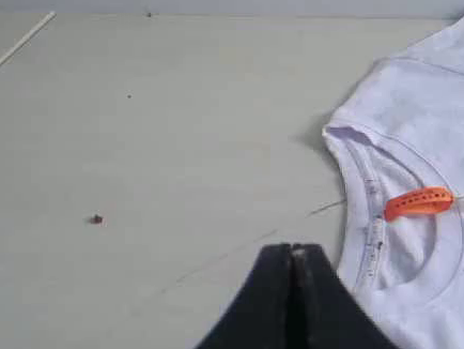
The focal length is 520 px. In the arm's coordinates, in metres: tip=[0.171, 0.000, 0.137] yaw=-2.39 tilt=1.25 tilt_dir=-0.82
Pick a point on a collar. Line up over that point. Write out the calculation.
Collar: pixel (373, 221)
Spot straight below the gripper: below the image
Offset right in the image ≈ 0.062 m
Offset up in the image ≈ 0.182 m
Image right, in the arm's axes = (cos(yaw), sin(yaw)) = (cos(-2.39), sin(-2.39)) = (-0.731, -0.683)
Image up, in the arm's axes = (-sin(yaw), cos(yaw)) = (0.683, -0.731)
Move = offset right × image right + offset up × image up = 0.062 × (-0.731, -0.683) + 0.182 × (0.683, -0.731) = (0.079, -0.175) m
Target = tip + move = (0.171, 0.000) + (0.079, -0.175) = (0.250, -0.175) m
Distance to move = √(0.079² + (-0.175)²) = 0.192 m
Lined up to begin with (within 0.02 m)? 0.192 ≥ 0.02, so no
